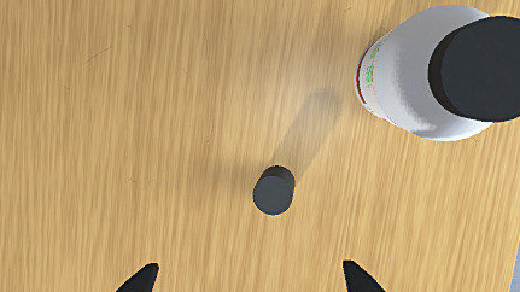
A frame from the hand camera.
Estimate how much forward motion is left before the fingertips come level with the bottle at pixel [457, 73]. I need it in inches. 0.3 inches.
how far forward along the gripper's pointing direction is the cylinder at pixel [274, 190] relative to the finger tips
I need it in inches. 3.2 inches.
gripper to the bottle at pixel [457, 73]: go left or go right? Right.
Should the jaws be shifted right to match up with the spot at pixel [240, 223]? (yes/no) No.
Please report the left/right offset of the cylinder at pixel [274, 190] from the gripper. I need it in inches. Right by 0.3 inches.
